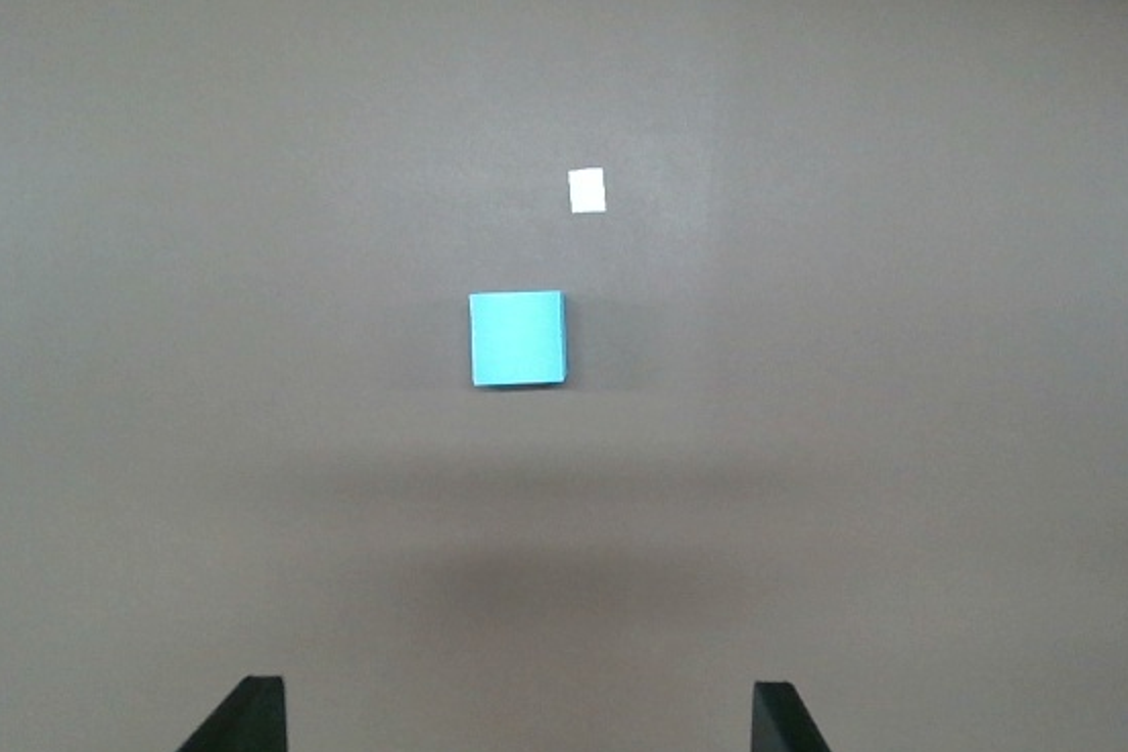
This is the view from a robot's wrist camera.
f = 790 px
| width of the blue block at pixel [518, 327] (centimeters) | 6 |
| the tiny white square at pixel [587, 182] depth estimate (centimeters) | 57 |
